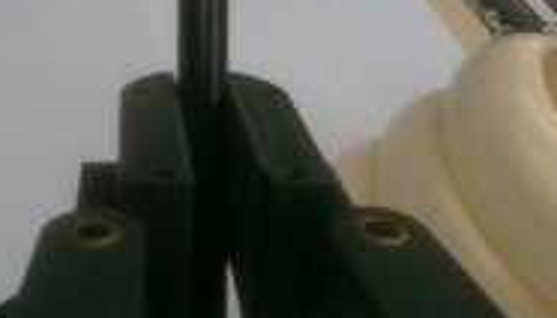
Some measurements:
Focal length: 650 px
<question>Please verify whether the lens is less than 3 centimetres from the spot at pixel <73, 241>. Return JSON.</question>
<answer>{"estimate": false}</answer>
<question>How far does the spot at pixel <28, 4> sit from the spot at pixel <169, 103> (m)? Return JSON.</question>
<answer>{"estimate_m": 0.170}</answer>
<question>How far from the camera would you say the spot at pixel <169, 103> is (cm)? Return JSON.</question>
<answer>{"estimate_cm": 9.6}</answer>
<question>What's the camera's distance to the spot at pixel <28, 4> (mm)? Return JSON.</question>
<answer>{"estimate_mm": 237}</answer>
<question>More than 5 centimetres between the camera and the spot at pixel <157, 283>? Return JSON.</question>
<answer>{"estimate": true}</answer>
